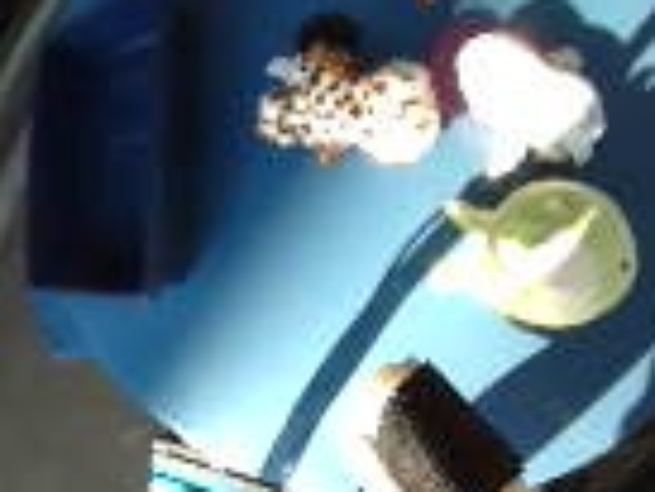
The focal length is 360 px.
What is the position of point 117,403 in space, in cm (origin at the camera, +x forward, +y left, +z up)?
(126.2, 88.0, -64.7)

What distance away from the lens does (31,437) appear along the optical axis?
138.3 cm

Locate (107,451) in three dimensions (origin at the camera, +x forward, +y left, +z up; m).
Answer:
(1.257, 0.975, -0.910)

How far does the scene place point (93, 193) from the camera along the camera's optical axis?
46.9cm

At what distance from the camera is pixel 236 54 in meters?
0.436

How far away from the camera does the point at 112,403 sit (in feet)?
4.165

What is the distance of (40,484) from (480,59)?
255.0cm

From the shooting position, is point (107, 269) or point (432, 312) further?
point (107, 269)

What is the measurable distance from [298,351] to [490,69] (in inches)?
13.21

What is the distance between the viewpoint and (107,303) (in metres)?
0.459

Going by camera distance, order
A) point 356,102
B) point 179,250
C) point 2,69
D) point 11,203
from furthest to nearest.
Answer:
point 11,203, point 2,69, point 179,250, point 356,102

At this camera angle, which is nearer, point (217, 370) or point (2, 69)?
point (217, 370)

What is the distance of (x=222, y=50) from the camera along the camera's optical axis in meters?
0.442

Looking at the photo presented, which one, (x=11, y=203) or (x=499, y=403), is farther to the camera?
(x=11, y=203)

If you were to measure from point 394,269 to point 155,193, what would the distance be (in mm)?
251

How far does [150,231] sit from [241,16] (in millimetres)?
308

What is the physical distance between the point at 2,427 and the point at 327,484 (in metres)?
2.404

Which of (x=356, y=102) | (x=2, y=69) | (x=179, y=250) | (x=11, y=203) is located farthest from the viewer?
(x=11, y=203)

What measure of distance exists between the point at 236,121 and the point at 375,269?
0.768ft

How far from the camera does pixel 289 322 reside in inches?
15.77

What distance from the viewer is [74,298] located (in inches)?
18.78

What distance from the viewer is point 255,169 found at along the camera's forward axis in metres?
0.421

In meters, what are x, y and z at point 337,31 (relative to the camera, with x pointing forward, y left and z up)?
(0.409, -0.023, 0.247)
